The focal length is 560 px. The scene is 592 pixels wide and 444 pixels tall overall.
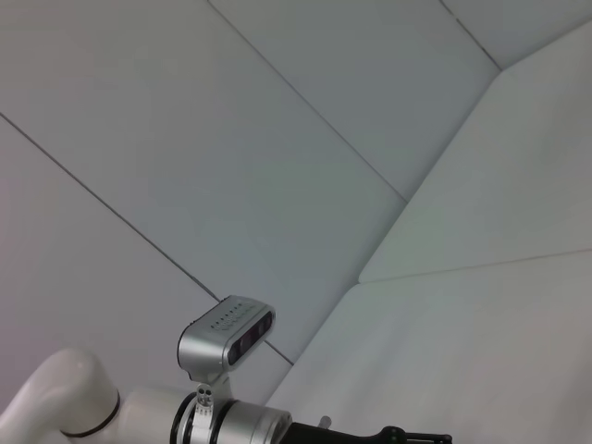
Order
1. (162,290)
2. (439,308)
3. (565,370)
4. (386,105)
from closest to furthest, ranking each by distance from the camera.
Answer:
(565,370) < (439,308) < (162,290) < (386,105)

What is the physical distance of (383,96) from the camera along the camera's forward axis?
106.5cm

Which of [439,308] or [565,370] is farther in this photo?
[439,308]

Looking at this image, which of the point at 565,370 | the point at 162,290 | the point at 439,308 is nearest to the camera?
the point at 565,370

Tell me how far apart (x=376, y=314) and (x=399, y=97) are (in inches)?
18.02

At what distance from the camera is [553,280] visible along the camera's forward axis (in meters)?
0.564

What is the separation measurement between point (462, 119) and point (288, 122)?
0.381 m

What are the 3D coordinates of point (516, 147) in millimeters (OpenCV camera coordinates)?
(328, -117, 863)

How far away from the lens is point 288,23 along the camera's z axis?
984mm

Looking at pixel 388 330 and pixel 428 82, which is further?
pixel 428 82

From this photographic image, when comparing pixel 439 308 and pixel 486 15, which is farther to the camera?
pixel 486 15

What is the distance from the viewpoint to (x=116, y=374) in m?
0.843

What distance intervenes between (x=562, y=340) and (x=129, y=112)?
68.1 cm

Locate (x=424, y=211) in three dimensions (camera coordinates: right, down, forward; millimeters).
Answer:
(212, -22, 971)

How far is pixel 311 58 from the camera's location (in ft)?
3.295

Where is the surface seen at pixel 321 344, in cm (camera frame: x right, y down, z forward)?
(3.3, 19.7, 91.7)

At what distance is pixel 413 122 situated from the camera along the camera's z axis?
1092 mm

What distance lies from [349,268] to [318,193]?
14.7 centimetres

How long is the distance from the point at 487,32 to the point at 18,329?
0.983m

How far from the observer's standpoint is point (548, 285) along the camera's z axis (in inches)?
22.21

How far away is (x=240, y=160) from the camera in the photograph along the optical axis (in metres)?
0.943

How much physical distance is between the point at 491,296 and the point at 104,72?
642mm

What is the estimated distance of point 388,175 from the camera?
106.2 cm
